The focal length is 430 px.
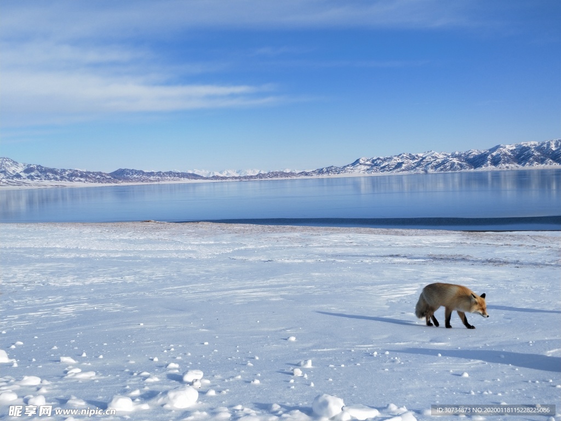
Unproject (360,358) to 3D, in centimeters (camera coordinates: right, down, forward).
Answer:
(101, 188, 550)

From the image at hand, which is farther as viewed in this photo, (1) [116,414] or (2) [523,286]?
(2) [523,286]

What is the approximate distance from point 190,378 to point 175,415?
85 cm

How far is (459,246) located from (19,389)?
22.3m

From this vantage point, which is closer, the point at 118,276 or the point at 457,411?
the point at 457,411

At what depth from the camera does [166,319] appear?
8250mm

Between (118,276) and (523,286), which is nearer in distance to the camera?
(523,286)

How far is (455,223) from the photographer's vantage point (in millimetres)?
41875

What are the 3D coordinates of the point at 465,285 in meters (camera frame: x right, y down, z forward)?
(5.07, 2.04, 11.88)

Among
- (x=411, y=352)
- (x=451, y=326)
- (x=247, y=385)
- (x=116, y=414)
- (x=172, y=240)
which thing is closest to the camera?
(x=116, y=414)

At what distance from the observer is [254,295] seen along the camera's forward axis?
1071 cm

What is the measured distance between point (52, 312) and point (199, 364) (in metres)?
5.51

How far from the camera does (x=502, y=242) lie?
25.2m

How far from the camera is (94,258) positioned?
738 inches

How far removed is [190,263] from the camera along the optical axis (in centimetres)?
1703

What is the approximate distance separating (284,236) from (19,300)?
62.2 ft

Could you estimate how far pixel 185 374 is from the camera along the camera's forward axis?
15.6 feet

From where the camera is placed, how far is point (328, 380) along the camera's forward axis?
185 inches

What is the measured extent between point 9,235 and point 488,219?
4140 cm

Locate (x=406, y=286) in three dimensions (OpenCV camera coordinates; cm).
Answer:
(330, 200, 1134)

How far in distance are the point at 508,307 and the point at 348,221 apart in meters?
36.7

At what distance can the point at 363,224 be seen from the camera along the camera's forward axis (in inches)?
1673

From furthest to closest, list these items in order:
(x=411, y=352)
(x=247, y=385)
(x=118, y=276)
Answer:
(x=118, y=276)
(x=411, y=352)
(x=247, y=385)
